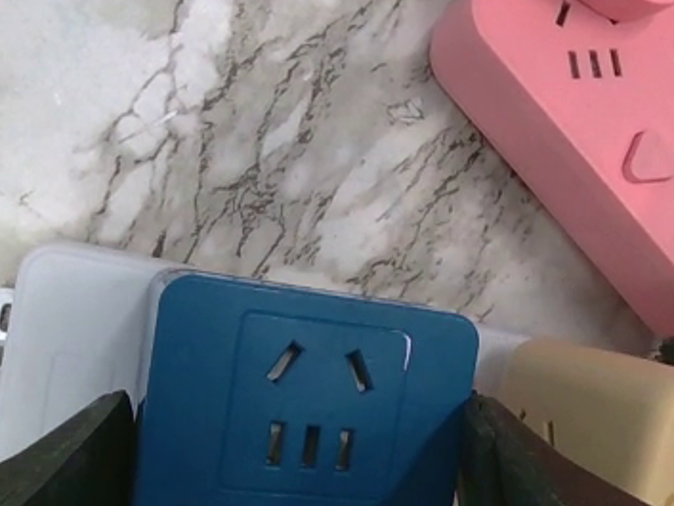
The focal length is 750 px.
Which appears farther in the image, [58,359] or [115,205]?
[115,205]

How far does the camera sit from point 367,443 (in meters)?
0.132

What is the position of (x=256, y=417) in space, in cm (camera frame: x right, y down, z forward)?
(-1.4, 2.8, 12.7)

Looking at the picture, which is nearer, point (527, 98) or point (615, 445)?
point (615, 445)

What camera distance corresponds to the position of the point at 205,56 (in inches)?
8.34

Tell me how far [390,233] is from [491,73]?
0.177 feet

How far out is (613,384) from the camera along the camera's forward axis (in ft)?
0.488

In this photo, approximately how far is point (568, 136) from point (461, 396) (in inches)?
3.63

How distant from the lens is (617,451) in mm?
143

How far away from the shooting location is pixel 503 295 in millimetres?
237

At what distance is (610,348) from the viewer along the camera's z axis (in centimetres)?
24.7

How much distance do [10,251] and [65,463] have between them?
0.112 meters

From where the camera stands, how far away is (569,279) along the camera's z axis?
0.243 meters

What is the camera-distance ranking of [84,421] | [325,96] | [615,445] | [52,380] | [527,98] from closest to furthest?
[84,421], [615,445], [52,380], [527,98], [325,96]

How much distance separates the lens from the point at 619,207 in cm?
20.2

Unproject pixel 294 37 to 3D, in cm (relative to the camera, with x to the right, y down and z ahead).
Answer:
(-1.2, -6.1, 21.8)

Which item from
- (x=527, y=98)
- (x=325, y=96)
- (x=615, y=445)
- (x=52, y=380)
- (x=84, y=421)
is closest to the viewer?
(x=84, y=421)

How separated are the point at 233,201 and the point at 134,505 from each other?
0.356 ft

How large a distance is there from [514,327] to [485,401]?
107mm

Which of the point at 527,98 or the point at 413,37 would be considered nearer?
the point at 527,98

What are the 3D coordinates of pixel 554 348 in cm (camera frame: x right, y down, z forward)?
(5.0, 2.2, 17.0)

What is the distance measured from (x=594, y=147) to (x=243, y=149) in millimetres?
95

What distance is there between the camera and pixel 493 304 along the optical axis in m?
0.236
